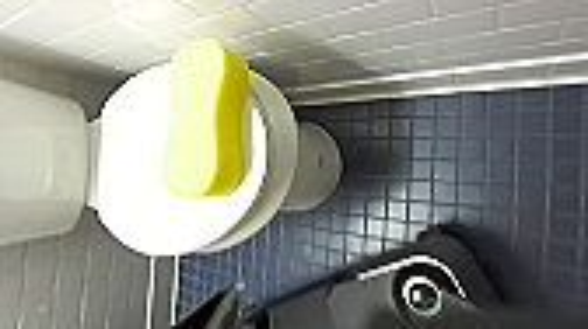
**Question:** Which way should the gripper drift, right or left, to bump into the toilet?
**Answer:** left

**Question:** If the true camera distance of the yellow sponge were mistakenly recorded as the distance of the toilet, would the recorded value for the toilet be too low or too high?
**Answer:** too low

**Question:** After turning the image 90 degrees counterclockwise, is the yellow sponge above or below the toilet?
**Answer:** above

